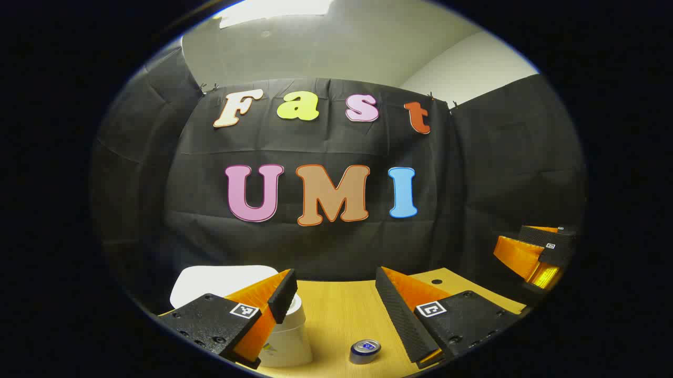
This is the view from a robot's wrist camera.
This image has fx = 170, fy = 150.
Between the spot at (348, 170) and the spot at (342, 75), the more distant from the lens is the spot at (342, 75).
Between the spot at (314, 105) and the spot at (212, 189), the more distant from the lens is the spot at (314, 105).
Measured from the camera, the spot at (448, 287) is 455 mm away.
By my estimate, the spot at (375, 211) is 724 mm from the camera.
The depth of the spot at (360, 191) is 717 mm.
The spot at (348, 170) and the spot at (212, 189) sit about 666 mm from each other.
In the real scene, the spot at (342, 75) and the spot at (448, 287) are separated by 2370 mm, point to point.
